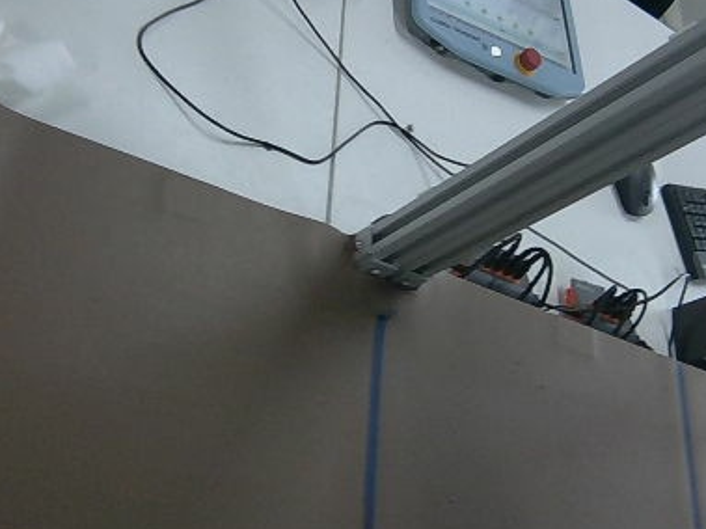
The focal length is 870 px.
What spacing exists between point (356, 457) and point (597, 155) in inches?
11.49

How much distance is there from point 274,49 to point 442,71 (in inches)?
10.32

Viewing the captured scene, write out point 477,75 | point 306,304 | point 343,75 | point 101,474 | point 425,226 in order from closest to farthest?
1. point 101,474
2. point 425,226
3. point 306,304
4. point 343,75
5. point 477,75

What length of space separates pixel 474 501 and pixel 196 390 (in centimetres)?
27.0

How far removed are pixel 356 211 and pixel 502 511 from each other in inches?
12.71

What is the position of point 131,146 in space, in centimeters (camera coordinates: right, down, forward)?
(-18.8, -10.1, 73.6)

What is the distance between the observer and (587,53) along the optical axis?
4.245 ft

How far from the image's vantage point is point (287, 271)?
0.667 metres

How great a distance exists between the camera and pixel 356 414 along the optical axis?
0.673 m

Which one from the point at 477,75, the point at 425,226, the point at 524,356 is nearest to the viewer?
the point at 425,226

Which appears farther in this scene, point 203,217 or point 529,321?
point 529,321

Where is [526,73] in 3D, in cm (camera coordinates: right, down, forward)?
(23.0, -25.3, 112.9)

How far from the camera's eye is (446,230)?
0.620 meters

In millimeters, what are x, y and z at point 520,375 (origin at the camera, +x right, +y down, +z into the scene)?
(157, 103, 817)

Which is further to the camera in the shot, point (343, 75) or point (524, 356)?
point (343, 75)

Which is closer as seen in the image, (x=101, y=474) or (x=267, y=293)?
(x=101, y=474)

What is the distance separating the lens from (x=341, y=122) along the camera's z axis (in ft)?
3.010

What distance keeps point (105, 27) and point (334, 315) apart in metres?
0.331

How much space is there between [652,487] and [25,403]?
0.651 m

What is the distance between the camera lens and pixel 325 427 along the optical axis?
0.650 meters

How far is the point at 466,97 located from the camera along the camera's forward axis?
1.079 metres

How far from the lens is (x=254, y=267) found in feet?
2.125

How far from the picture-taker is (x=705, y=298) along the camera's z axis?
43.49 inches
